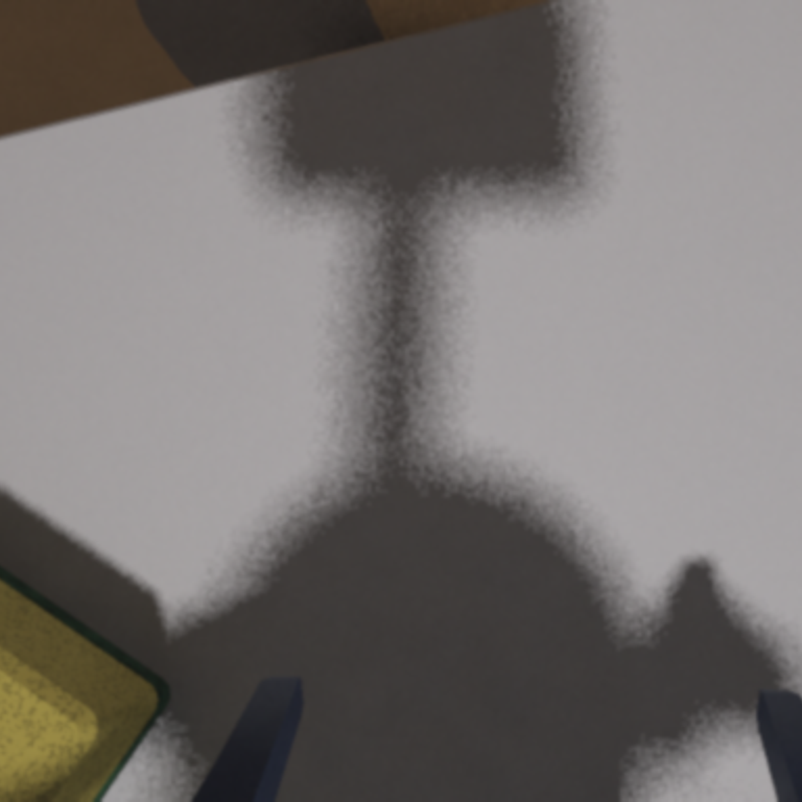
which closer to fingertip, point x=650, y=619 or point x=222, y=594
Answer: Point x=650, y=619
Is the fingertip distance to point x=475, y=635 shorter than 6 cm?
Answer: Yes
